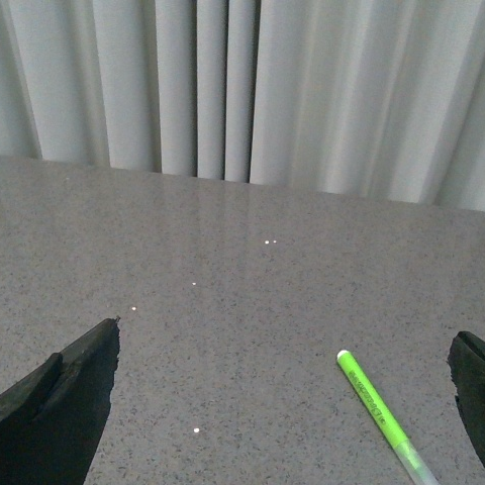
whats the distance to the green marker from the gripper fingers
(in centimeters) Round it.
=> 27 cm
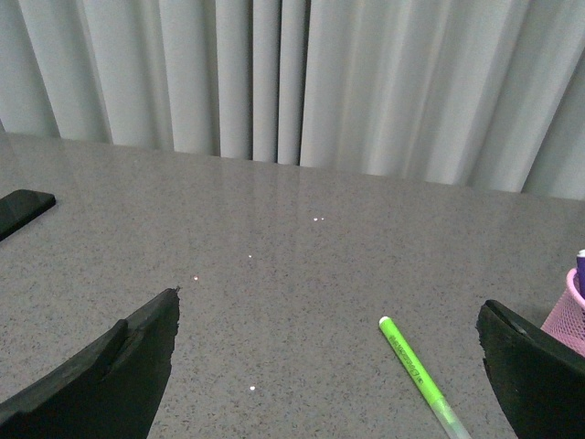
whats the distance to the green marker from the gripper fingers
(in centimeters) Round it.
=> 27 cm
